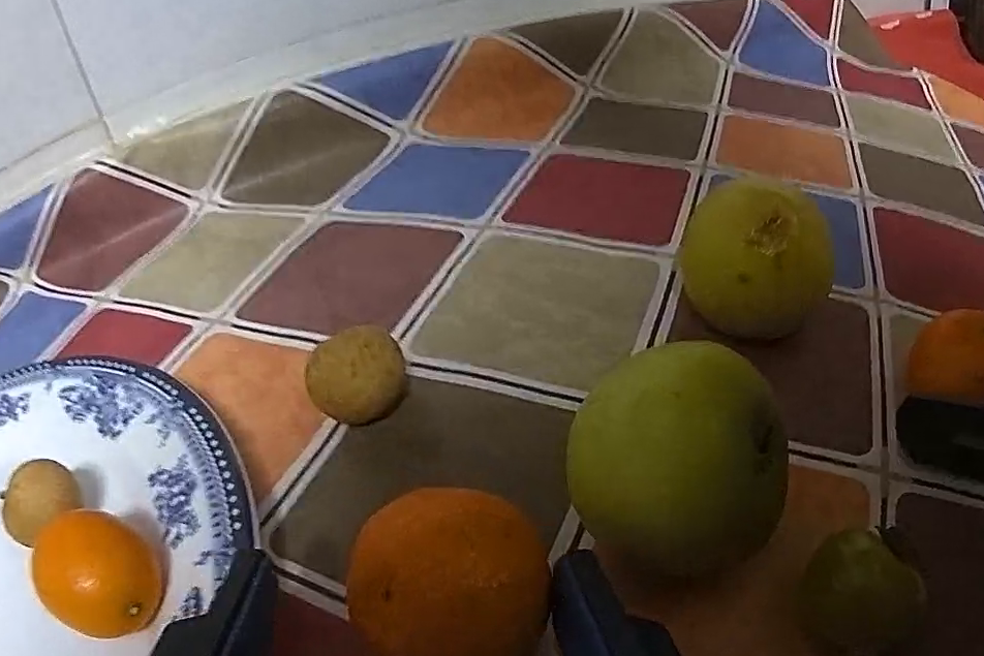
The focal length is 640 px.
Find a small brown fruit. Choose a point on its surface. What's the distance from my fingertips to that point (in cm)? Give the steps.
Where the fingertips would meet: at (412, 566), depth ≈ 13.1 cm
Small brown fruit: at (357, 374), depth ≈ 17.0 cm
Ahead = object depth − fingertip depth = 17.0 − 13.1 = 3.9 cm
Right of the fingertips ≈ -1.5 cm
Down from the fingertips ≈ -4.2 cm
Total distance = √(ahead² + right² + down²) = √(3.9² + (-1.5)² + (-4.2)²) = 5.9 cm
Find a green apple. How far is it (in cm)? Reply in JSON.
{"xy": [675, 455], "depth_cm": 10.7}
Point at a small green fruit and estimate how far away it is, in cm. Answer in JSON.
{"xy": [861, 589], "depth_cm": 9.7}
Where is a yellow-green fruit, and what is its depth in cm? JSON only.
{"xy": [758, 258], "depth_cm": 14.7}
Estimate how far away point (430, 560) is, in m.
0.109
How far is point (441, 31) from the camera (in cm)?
30.6
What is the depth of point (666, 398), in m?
0.111
